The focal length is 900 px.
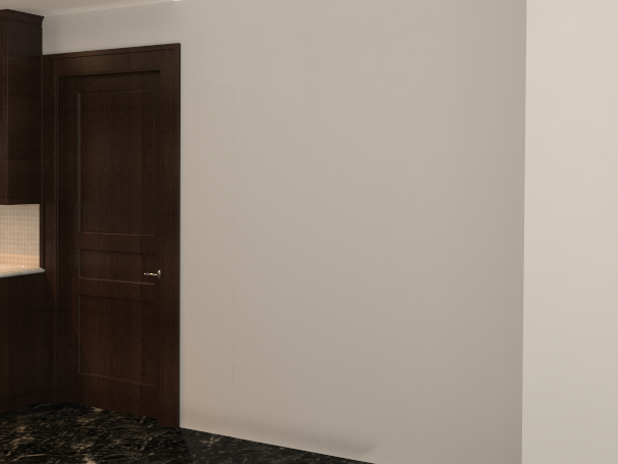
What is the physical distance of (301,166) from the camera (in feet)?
16.4

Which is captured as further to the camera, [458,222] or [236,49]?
[236,49]

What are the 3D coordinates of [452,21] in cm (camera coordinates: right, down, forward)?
(72, -106, 454)

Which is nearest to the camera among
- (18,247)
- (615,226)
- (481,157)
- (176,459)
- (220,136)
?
(615,226)

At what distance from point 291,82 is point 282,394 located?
1762 millimetres

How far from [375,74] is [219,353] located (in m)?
1.88

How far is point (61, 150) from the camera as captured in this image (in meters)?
5.91

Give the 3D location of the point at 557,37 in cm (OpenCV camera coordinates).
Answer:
(90, -71, 329)

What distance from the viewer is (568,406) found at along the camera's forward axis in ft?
11.0

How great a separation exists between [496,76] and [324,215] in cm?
119

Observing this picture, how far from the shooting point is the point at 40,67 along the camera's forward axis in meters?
5.90

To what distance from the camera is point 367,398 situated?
16.0 ft

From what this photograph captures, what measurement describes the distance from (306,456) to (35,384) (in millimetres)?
2074

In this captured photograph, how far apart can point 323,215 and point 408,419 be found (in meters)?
1.17

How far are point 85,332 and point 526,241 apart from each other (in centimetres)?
352

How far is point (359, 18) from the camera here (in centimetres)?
479

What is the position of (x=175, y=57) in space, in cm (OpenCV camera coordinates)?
(-80, -105, 536)

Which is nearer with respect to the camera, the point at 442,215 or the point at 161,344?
the point at 442,215

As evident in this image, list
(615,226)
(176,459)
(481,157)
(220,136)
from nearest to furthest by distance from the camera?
(615,226)
(481,157)
(176,459)
(220,136)

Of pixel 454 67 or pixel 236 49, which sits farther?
pixel 236 49

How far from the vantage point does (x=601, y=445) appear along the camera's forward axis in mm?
3302

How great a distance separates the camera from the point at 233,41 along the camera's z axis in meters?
5.18

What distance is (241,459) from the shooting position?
4921 mm
